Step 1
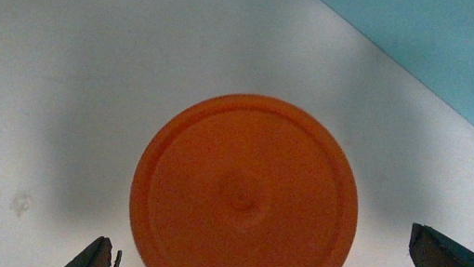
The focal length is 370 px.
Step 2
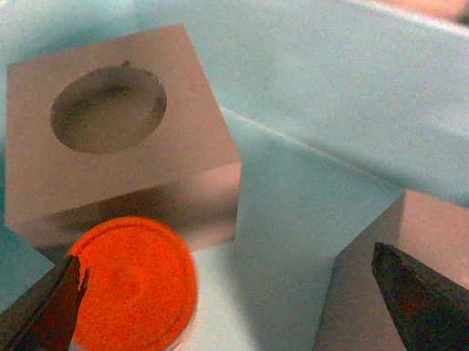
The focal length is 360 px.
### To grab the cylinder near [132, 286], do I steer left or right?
Left

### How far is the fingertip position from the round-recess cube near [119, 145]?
3.0 inches

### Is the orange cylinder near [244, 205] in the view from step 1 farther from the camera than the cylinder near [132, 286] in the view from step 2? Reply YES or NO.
NO

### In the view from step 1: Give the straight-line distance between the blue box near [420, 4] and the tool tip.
4.1 inches

